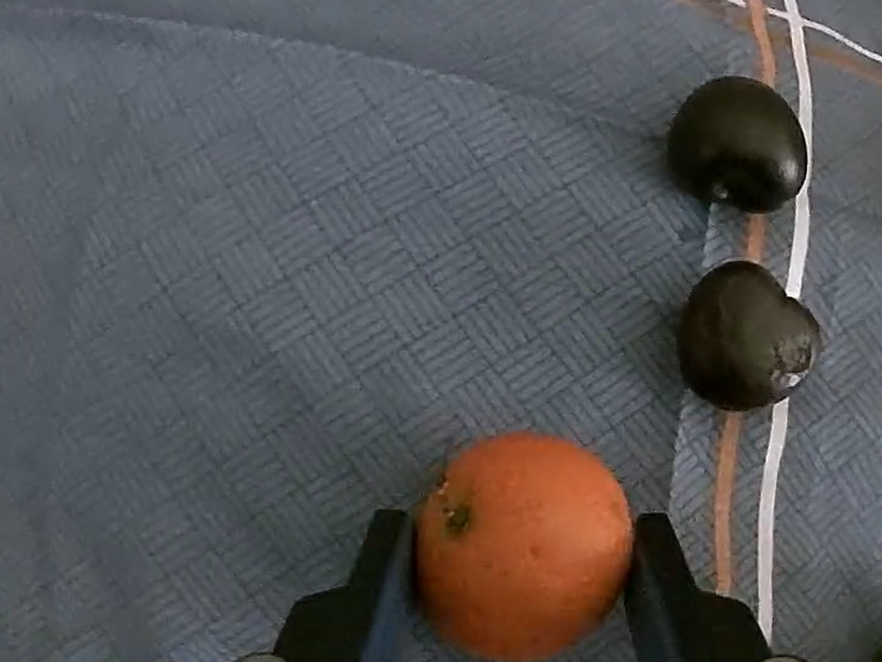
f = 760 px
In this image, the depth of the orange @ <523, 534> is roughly 10 centimetres.
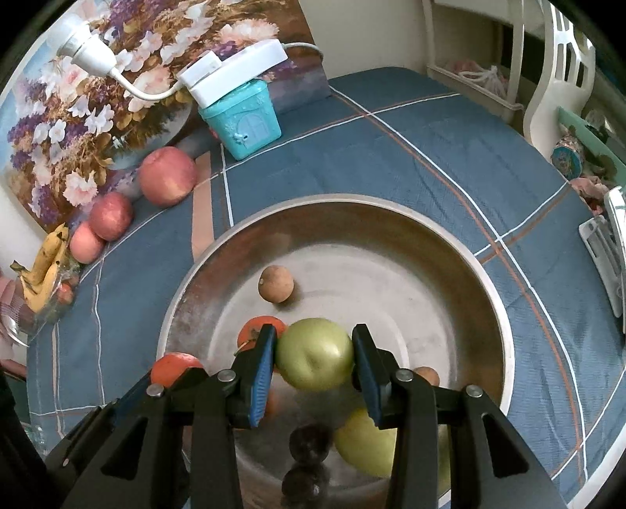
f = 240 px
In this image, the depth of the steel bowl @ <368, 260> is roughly 17 centimetres.
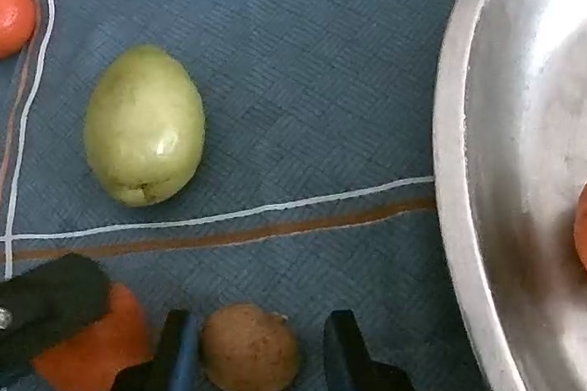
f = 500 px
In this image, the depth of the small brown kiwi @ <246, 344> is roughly 12 centimetres.
